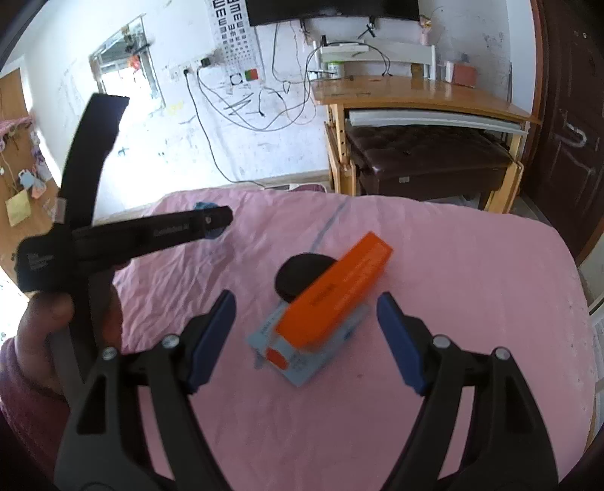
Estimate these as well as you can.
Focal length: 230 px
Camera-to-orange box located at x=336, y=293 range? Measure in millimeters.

131 mm

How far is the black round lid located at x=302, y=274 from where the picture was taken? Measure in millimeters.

168 mm

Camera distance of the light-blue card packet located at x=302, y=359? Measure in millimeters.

131 mm

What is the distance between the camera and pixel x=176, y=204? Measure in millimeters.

280 mm

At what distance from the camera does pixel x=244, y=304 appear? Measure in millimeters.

173 mm

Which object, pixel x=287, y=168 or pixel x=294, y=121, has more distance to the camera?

pixel x=287, y=168

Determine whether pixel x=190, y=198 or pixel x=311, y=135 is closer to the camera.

pixel x=190, y=198

